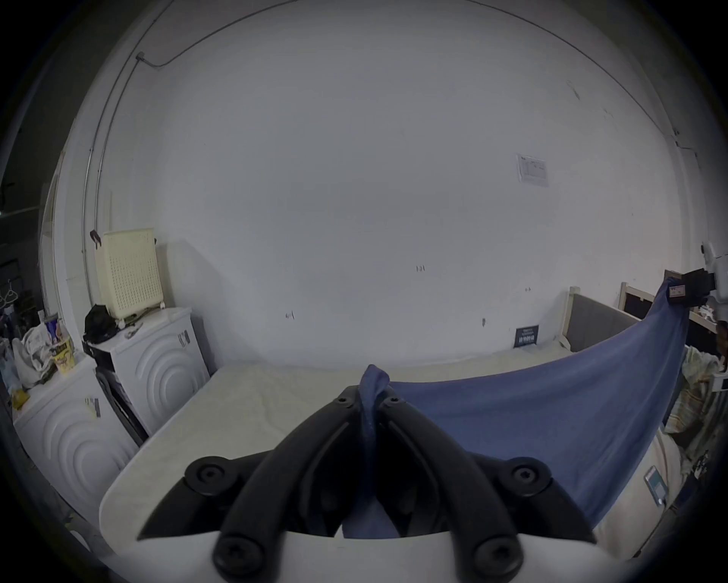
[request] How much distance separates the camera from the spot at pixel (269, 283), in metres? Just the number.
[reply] 1.003
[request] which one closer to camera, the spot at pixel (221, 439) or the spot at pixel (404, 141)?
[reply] spot at pixel (221, 439)
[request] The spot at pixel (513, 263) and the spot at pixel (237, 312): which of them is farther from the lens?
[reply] spot at pixel (237, 312)
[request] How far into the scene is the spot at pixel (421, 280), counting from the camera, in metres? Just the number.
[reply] 0.953
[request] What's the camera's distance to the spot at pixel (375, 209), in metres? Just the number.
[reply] 0.894
